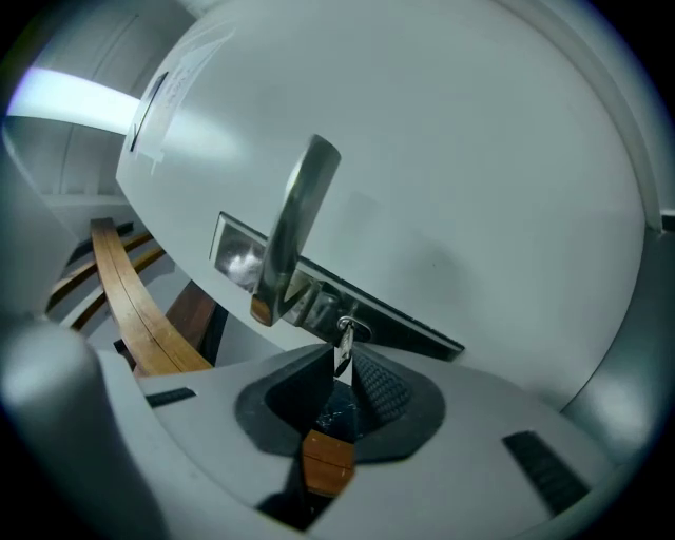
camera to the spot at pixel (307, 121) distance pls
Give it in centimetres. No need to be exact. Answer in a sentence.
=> The distance between the lens and the spot at pixel (307, 121) is 12 centimetres.
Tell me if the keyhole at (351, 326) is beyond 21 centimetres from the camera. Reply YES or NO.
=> NO
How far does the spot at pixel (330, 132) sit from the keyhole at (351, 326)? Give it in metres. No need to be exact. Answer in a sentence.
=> The keyhole at (351, 326) and the spot at pixel (330, 132) sit about 0.19 metres from each other.
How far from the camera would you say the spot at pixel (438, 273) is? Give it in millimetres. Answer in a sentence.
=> The spot at pixel (438, 273) lies at roughly 135 millimetres from the camera.
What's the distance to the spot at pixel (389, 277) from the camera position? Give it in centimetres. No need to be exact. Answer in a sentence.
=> The range from the camera to the spot at pixel (389, 277) is 14 centimetres.
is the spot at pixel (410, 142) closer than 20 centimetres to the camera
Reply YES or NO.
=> YES
